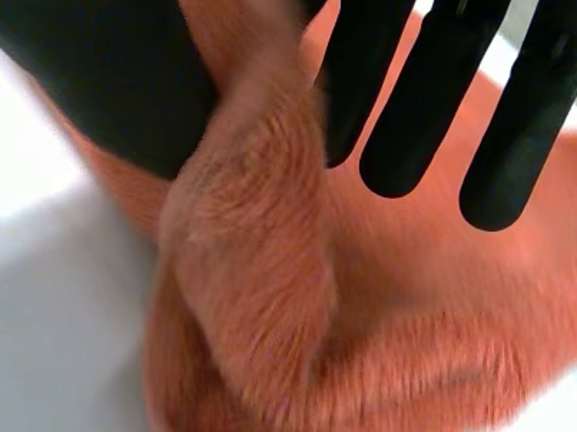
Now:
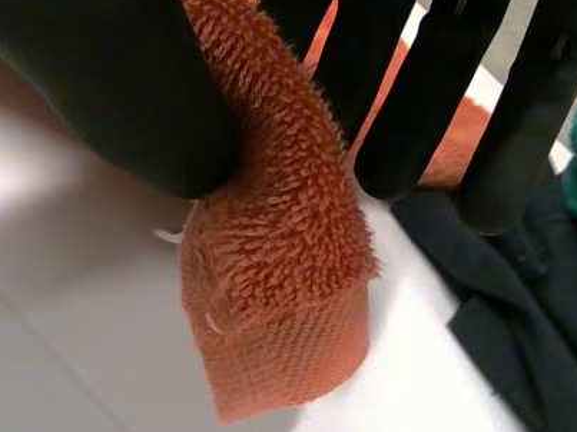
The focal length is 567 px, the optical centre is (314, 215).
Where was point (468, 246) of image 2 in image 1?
out of view
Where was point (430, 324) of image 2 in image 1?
out of view
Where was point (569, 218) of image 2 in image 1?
out of view
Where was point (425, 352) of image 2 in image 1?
out of view
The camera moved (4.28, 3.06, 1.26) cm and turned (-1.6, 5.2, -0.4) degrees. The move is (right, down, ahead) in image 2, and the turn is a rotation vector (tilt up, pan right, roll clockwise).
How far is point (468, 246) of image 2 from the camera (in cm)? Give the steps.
Same point in image 1: out of view, so can't triangulate
Depth ≈ 21.9 cm
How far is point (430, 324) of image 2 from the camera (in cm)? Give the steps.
Same point in image 1: out of view, so can't triangulate
Depth ≈ 20.2 cm
